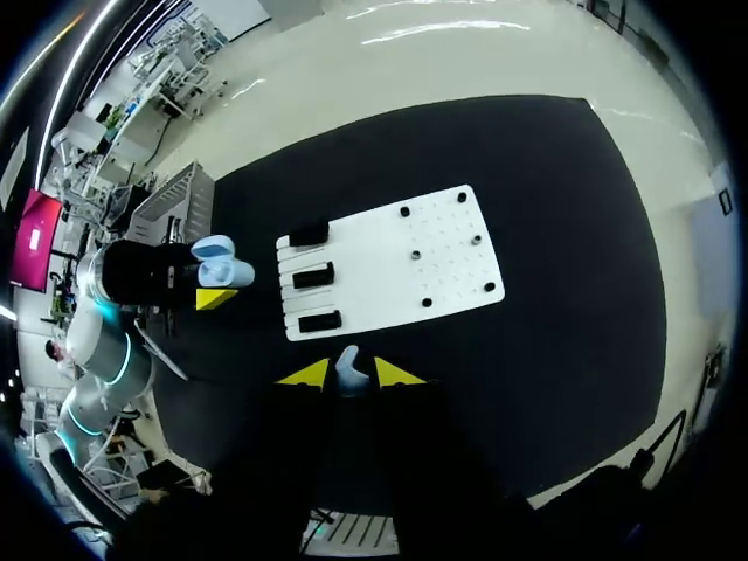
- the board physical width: 15.9 cm
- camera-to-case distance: 18.3 cm
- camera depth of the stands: 31.6 cm
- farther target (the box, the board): the box
